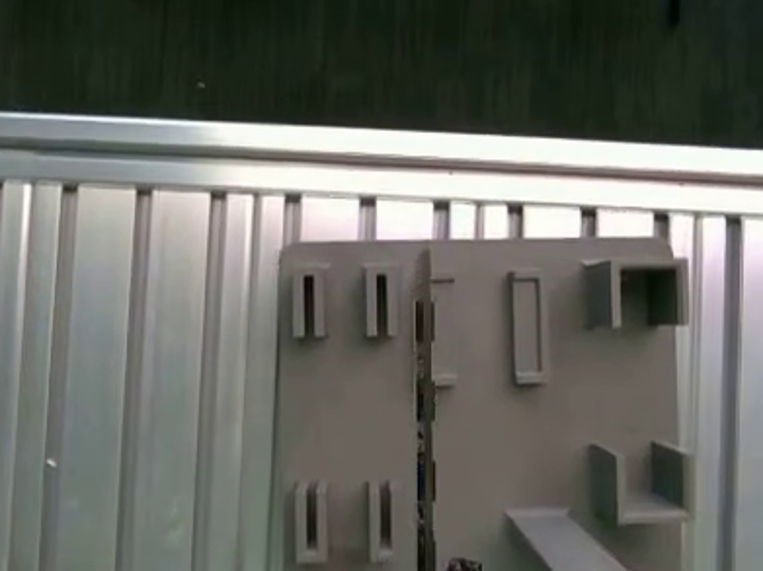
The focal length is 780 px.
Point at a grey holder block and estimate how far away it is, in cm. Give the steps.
Location: (631, 295)
Opposite edges: (586, 294), (685, 294)
Apparent span = 685 − 586 = 99 px
Real span ≈ 4.7 cm
Depth = focal length × real span ÷ apparent span = 780 × 4.7 ÷ 99 = 37.0 cm
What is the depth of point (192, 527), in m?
0.40
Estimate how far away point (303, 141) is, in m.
0.41
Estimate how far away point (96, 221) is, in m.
0.41
